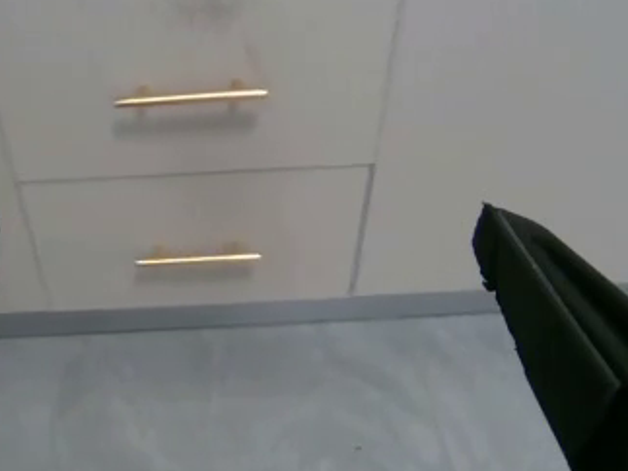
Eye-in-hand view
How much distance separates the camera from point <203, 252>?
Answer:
That's 0.792 meters.
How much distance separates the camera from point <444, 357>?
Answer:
That's 0.935 meters.
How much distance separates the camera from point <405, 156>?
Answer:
That's 0.755 meters.
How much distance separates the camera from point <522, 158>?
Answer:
That's 0.782 meters.
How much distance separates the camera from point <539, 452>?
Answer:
That's 0.858 meters.
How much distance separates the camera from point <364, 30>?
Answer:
That's 0.637 meters.
